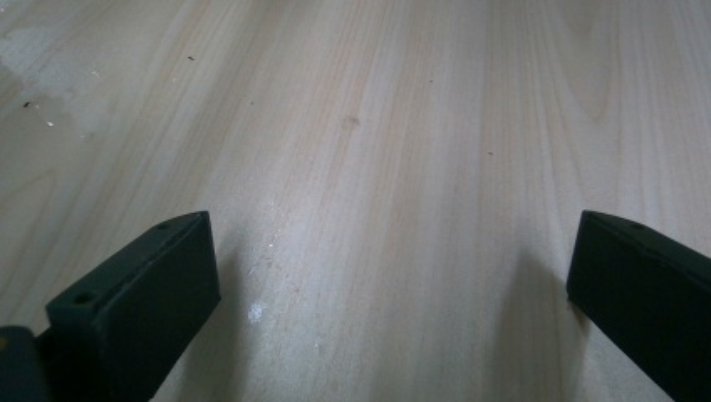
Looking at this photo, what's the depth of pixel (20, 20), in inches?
5.6 in
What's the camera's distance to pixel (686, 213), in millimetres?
107 mm
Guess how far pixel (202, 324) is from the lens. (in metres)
0.076 m
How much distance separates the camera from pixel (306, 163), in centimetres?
11.4 cm
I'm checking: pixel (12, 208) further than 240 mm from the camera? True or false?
False
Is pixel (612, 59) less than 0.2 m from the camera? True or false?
True
